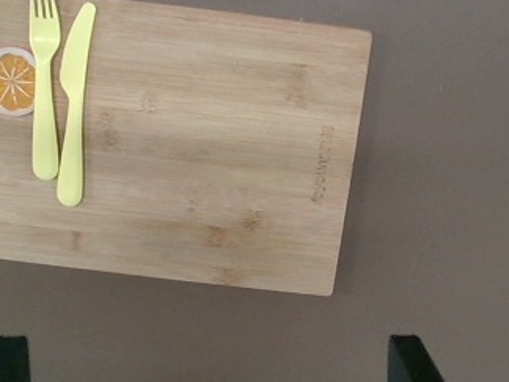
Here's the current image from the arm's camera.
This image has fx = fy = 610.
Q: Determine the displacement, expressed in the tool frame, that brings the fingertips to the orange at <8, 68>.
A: left 19.0 centimeters / up 7.3 centimeters / forward 34.9 centimeters
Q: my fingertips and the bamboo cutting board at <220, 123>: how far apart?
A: 35.7 centimeters
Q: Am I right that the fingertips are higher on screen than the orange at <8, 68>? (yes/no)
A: no
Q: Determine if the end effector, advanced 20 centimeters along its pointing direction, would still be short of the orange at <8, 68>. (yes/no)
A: yes
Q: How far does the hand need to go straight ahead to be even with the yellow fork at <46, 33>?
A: 34.4 centimeters
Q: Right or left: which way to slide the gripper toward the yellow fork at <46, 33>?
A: left
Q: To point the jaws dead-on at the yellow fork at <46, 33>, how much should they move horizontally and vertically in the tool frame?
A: left 15.6 centimeters / up 10.2 centimeters
